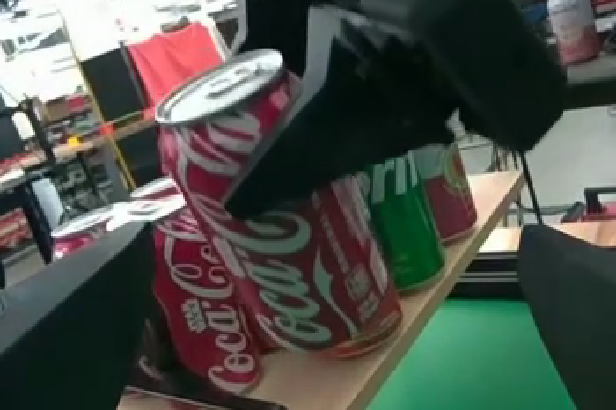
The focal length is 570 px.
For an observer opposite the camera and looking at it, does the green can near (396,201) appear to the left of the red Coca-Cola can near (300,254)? yes
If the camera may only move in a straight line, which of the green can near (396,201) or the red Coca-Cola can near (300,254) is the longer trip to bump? the green can
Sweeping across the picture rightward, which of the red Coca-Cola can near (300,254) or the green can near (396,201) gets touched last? the green can
